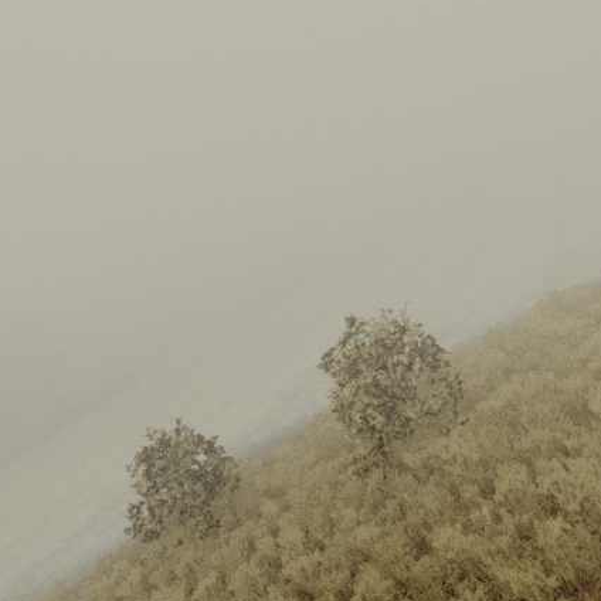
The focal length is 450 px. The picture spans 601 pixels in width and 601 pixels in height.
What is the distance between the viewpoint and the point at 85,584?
11714 mm

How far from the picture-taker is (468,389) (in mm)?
10256

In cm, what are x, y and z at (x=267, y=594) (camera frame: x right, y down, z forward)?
(-53, 464, 797)

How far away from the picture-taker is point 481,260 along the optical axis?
25.6 metres

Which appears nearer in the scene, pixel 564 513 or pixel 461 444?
pixel 564 513

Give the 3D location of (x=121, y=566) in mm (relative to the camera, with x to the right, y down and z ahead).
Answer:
(-3886, 5668, 10745)

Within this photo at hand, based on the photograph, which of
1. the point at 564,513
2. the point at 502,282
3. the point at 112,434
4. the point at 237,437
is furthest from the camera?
the point at 112,434

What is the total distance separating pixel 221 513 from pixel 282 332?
85.9 feet

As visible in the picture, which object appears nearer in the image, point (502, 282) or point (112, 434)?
point (502, 282)

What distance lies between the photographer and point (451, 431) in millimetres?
9136

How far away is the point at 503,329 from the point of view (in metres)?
12.7

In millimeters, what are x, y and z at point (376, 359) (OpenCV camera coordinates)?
(1557, 1140, 9485)

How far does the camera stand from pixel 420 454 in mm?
9282

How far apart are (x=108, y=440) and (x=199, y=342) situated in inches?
1267

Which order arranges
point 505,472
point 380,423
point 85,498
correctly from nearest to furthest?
1. point 505,472
2. point 380,423
3. point 85,498

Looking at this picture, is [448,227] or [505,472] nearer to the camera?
[505,472]

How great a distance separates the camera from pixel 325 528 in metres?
8.56

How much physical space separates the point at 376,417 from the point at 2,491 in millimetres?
32915

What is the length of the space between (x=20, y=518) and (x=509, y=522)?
23.7 metres

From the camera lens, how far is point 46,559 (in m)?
15.7
